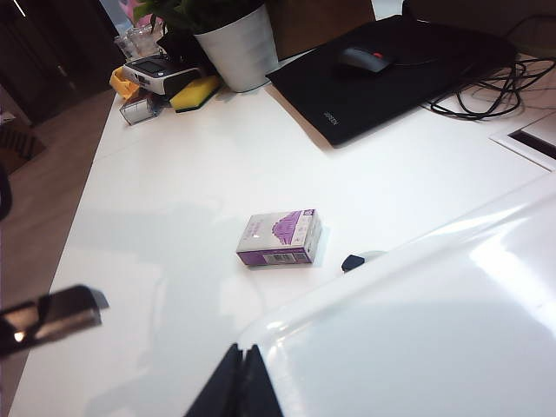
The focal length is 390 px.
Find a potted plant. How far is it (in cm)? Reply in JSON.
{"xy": [232, 29], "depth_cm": 76.5}
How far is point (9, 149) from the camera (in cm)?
353.9
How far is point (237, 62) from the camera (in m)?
0.810
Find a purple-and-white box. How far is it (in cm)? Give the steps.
Location: (274, 238)
Opposite edges: (241, 239), (319, 235)
Size in pixels = √((319 − 241)² + (239 − 235)²) = 78 px
Real size ≈ 8.0 cm
Depth = focal length × real size / size in pixels = 390 × 8.0 / 78 = 40.0 cm
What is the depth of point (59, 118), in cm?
438.9
